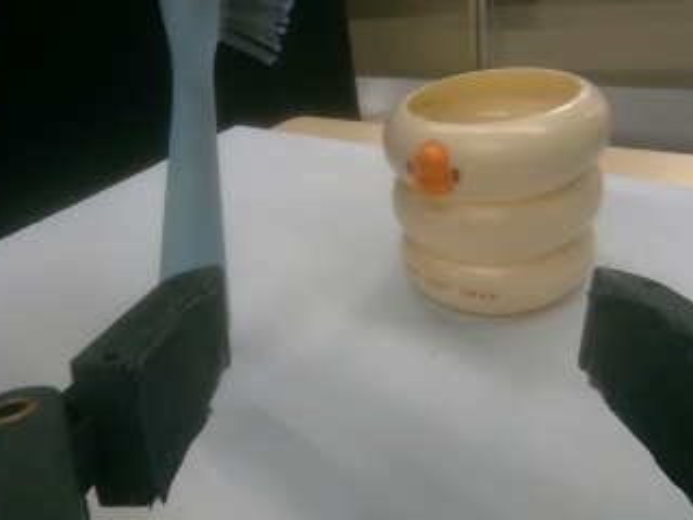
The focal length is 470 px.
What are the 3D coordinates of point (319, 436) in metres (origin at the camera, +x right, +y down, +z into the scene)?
(-0.011, 0.075, 0.201)

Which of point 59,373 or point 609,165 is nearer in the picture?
point 59,373

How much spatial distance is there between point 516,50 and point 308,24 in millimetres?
791

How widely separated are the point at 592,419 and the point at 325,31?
46.55 inches

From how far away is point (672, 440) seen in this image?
0.073 m

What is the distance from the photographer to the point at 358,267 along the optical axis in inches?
11.62

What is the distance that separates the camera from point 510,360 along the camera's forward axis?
213mm

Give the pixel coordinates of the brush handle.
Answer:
(191, 163)

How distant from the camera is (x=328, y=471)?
18.7 cm

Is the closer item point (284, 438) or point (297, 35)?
point (284, 438)

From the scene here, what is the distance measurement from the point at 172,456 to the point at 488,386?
16.0 centimetres

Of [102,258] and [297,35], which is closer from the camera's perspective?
[102,258]

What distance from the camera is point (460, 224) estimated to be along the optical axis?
0.208 metres

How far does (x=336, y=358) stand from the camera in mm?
236

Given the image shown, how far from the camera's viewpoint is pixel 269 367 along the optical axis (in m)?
0.239

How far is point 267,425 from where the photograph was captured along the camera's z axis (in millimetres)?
211

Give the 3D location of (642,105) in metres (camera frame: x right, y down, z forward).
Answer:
(0.922, -0.483, 1.425)

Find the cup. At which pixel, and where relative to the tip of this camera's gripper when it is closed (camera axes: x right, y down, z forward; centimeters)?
(494, 196), offset (4.9, -3.3, 8.3)

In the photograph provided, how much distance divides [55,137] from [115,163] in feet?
0.328
